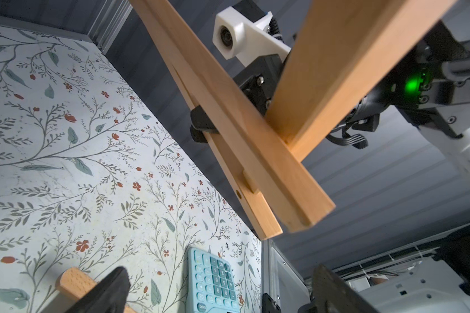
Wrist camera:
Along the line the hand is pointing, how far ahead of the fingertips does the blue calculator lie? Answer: 4.5in
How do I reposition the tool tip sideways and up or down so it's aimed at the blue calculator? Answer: left 0.4in, then down 9.4in
